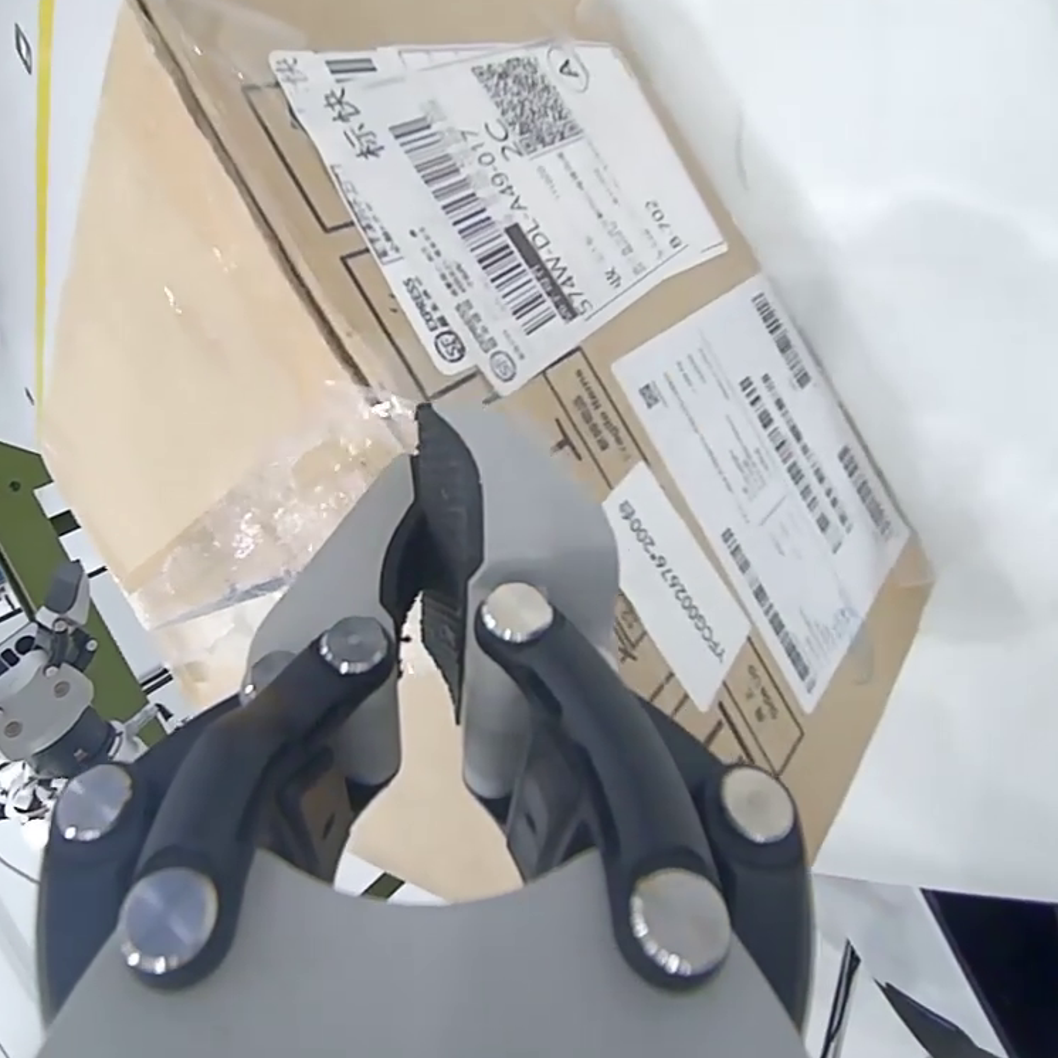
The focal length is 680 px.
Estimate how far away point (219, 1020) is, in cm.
4.9
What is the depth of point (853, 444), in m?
0.208
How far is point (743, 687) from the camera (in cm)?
15.0
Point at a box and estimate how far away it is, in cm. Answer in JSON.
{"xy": [511, 238], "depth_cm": 15.8}
